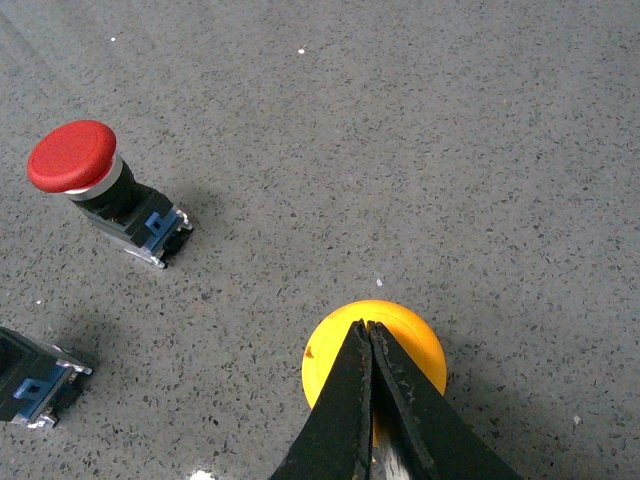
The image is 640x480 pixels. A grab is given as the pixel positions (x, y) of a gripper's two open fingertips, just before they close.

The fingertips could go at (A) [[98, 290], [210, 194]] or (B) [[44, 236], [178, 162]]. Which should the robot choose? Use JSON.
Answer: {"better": "B", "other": "misses"}

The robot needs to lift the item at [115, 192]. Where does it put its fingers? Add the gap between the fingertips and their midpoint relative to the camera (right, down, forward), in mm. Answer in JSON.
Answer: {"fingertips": [[55, 236], [159, 152]], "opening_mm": 61, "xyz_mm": [-101, -25, 189]}

